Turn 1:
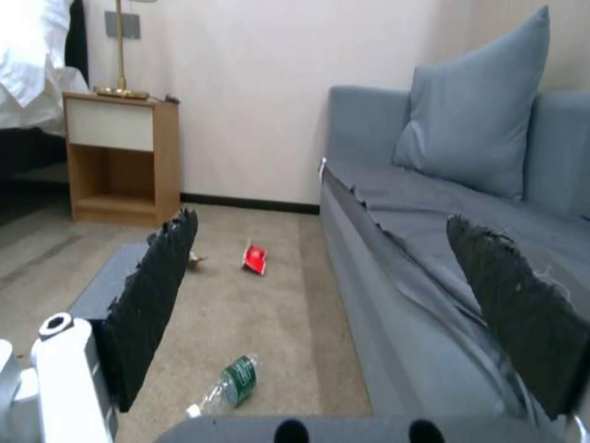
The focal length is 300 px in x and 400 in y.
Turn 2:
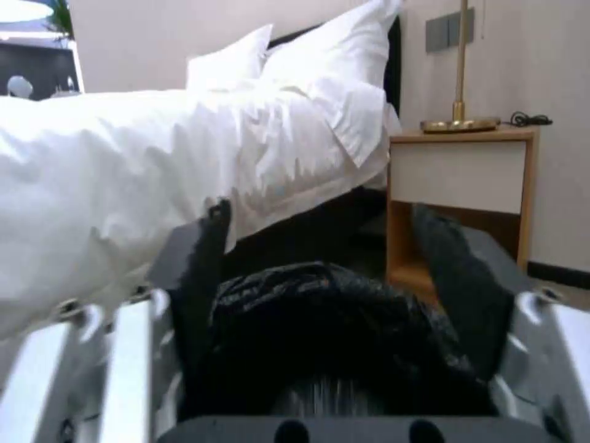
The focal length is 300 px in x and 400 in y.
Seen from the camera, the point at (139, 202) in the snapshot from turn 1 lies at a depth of 1.48 m.
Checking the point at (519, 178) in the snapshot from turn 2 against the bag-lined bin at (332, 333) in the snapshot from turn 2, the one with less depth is the bag-lined bin at (332, 333) in the snapshot from turn 2.
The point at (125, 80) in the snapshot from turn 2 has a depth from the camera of 2.07 m.
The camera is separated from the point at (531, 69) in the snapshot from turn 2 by 1.04 m.
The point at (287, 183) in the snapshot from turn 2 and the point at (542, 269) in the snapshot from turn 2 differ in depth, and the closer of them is the point at (287, 183) in the snapshot from turn 2.
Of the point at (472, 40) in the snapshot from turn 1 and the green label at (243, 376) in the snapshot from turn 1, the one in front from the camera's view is the green label at (243, 376) in the snapshot from turn 1.
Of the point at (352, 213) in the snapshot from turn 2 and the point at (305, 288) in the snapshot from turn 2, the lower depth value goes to the point at (305, 288) in the snapshot from turn 2.
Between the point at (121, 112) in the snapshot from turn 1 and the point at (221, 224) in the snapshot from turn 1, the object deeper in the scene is the point at (221, 224) in the snapshot from turn 1.
